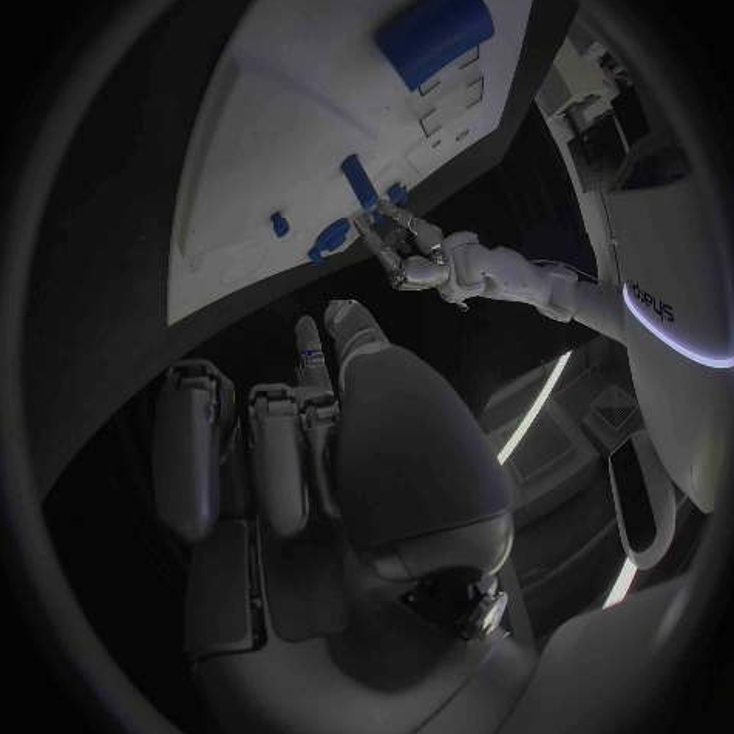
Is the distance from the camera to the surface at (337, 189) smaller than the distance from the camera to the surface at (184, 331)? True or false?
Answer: true
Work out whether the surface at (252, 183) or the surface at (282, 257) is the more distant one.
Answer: surface at (282, 257)
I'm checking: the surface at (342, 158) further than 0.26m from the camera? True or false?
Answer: false
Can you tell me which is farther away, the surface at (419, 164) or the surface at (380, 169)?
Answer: surface at (419, 164)
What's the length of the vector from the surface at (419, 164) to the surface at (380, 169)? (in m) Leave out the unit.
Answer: 0.080
